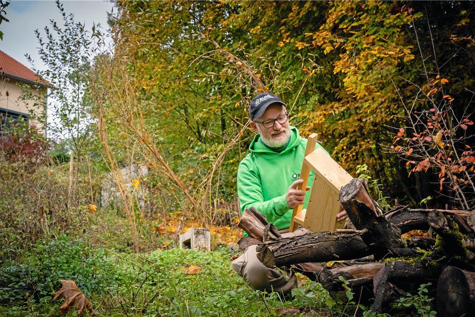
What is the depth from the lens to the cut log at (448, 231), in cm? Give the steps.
Edges: (427, 215), (470, 257)
True size across the view ≈ 33.7 cm
Size in pixels = √((470 − 427)² + (257 − 215)²) = 60 px
Focal length ≈ 420 px
Depth = focal length × true size / size in pixels = 420 × 33.7 / 60 = 235.9 cm
